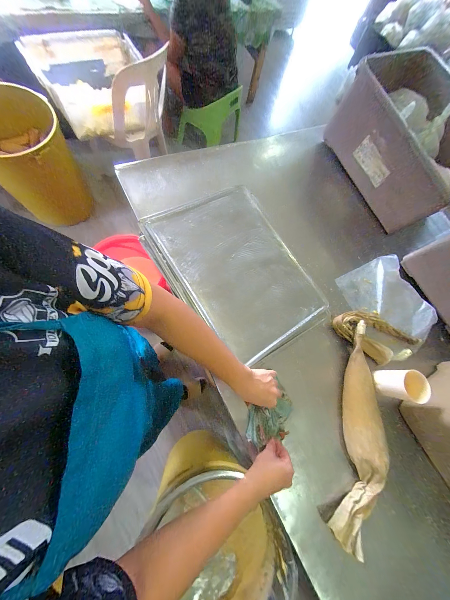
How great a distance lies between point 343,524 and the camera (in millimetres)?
453

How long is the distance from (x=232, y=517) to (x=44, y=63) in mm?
1988

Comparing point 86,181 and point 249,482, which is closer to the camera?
point 249,482

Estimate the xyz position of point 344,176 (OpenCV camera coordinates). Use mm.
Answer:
(499, -514, 862)

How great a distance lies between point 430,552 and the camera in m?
0.56

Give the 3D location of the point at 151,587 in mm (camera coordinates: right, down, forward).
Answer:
(-91, 355, 255)

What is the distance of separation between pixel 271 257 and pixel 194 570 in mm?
620

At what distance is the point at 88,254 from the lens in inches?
8.71

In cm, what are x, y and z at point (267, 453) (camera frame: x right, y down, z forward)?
(8.9, 32.2, 43.5)

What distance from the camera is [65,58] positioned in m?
1.09

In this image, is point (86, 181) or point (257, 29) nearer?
point (86, 181)

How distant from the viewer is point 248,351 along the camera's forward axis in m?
0.52

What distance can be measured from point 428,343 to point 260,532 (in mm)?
870

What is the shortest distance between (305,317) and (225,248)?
0.954 ft

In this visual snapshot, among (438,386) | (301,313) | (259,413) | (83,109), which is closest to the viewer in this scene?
(259,413)

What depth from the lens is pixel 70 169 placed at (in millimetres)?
1203

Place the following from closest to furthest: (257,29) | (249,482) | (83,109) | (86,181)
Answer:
1. (249,482)
2. (83,109)
3. (86,181)
4. (257,29)

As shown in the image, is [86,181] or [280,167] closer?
[280,167]

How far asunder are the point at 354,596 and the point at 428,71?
159.9 centimetres

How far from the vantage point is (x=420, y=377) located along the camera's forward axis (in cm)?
49.1

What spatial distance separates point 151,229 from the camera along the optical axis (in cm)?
53.6

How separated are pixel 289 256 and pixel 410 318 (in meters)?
0.49

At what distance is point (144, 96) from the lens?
42.54 inches
